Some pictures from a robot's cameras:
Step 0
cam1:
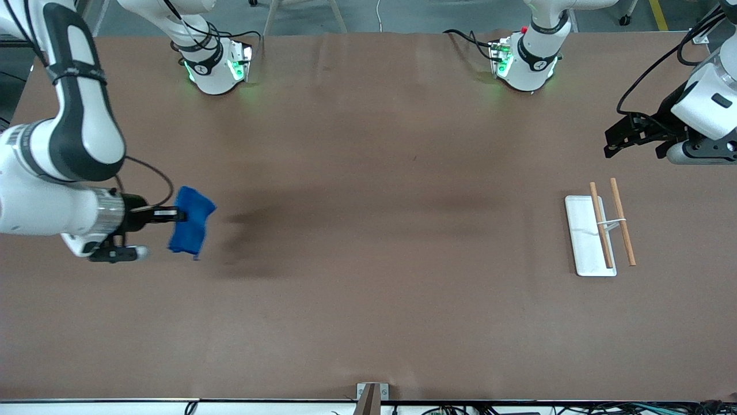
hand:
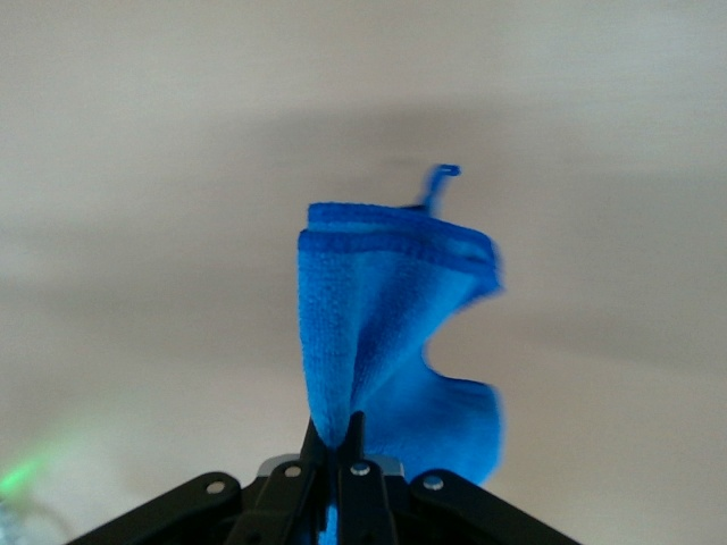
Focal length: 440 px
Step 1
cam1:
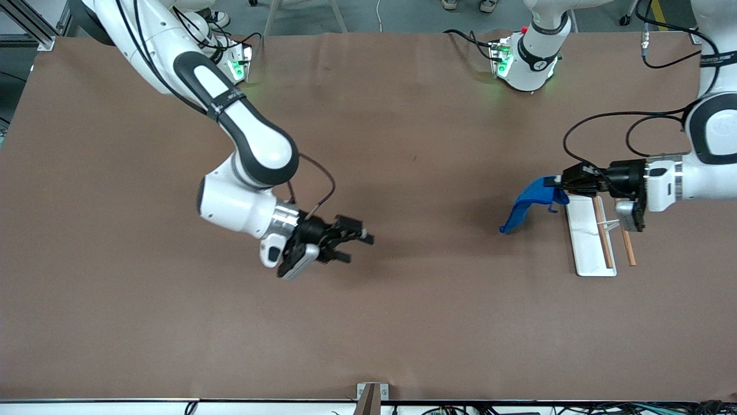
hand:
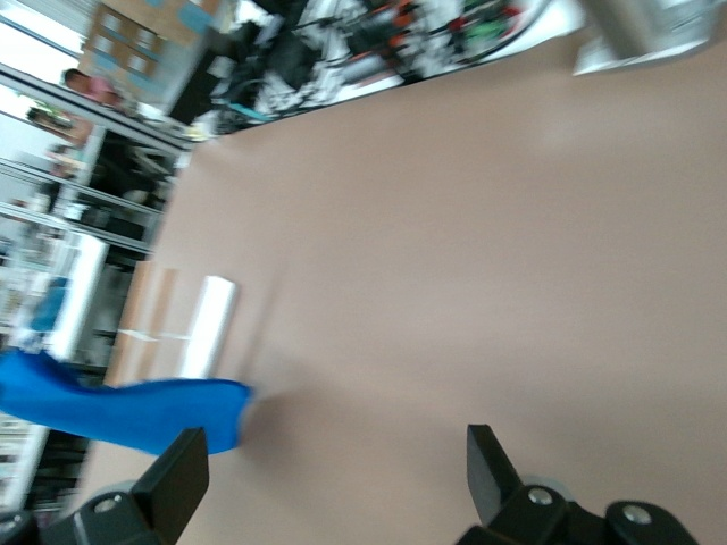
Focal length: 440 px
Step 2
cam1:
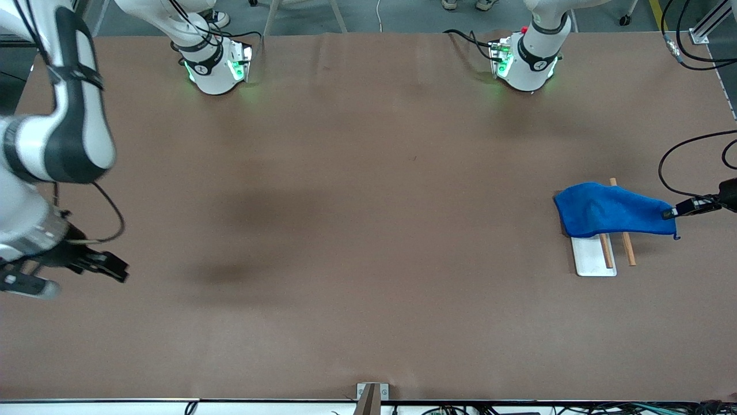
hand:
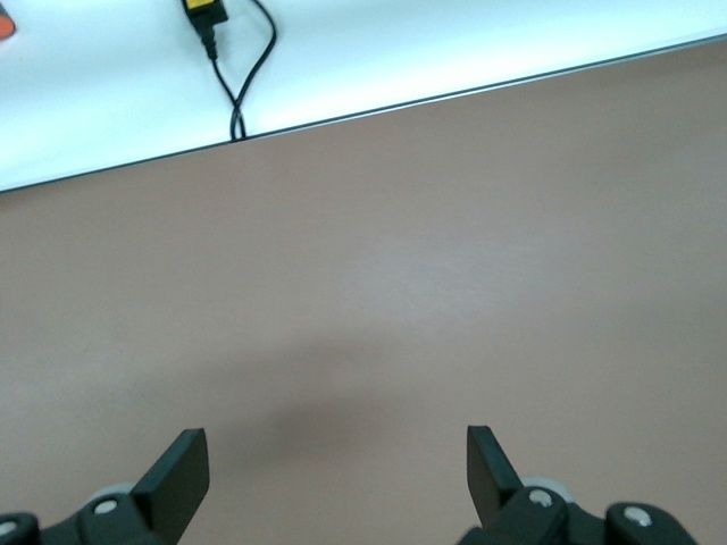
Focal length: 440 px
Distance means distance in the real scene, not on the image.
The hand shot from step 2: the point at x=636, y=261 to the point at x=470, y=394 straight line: 23.2 cm.
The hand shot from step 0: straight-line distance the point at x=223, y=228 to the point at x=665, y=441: 45.3 cm.
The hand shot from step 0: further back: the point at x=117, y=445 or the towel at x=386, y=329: The point at x=117, y=445.
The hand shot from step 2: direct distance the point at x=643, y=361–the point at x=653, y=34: 36.4 cm.
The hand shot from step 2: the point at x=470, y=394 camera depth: 46.4 cm.
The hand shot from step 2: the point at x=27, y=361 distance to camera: 47.6 cm.
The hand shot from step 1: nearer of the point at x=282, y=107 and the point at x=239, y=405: The point at x=239, y=405.
